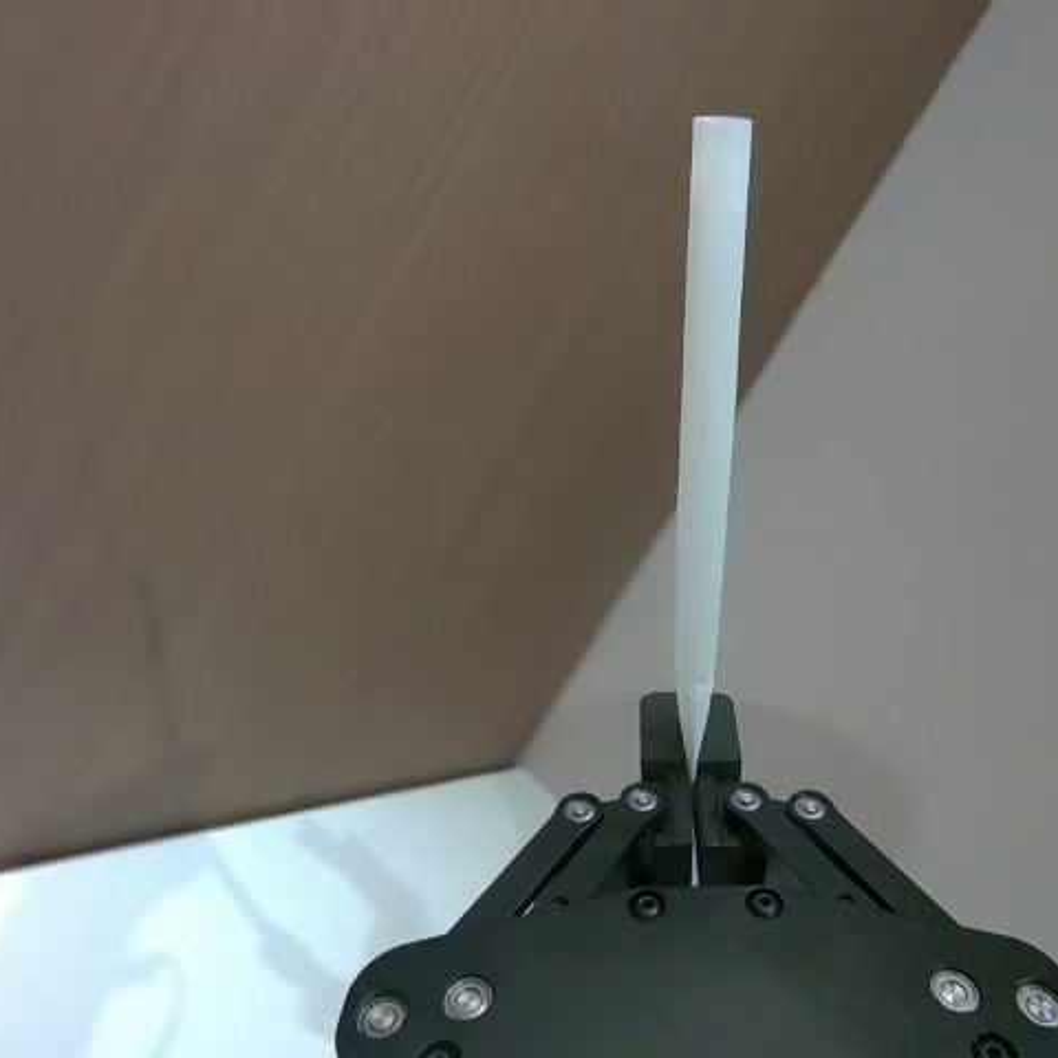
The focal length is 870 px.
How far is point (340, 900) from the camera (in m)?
0.54
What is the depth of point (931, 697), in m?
0.62
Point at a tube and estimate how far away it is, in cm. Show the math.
Pixel: (706, 472)
Opposite edges: (687, 770), (723, 116)
Size in the image = √((723 − 687)² + (770 − 116)²) = 655 px
Real size ≈ 11.4 cm
Distance = focal length × real size ÷ size in the image = 870 × 11.4 ÷ 655 = 15.1 cm
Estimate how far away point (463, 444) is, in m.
0.52
